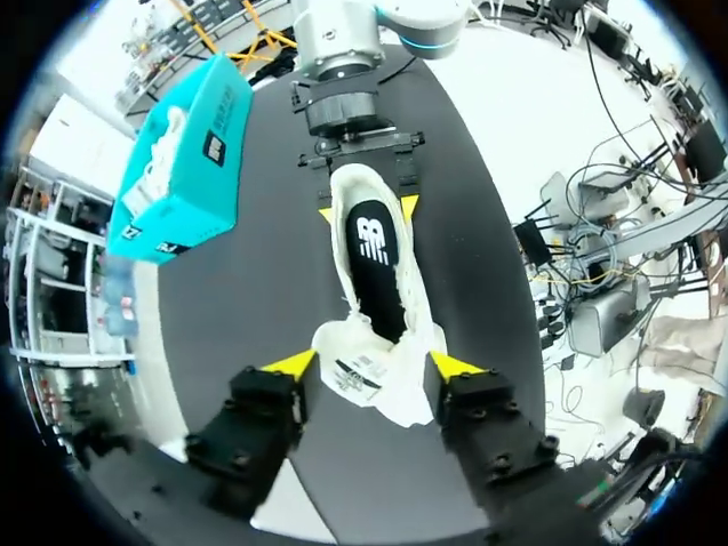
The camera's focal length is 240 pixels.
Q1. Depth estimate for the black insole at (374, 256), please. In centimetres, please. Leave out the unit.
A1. 27.5

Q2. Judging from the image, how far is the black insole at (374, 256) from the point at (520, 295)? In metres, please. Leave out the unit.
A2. 0.197

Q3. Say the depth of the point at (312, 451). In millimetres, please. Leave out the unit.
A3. 292

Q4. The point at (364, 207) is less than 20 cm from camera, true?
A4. No

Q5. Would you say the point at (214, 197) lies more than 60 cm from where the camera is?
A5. No

